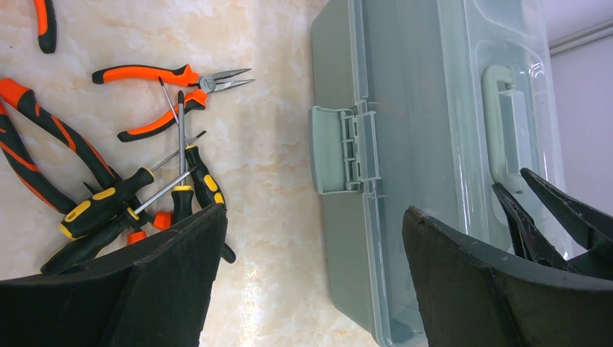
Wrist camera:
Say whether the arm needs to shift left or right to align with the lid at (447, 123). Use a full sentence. With respect to the fingers, the lid at (447, 123) is located on the right.
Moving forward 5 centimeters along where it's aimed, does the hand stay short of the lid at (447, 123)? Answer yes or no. Yes
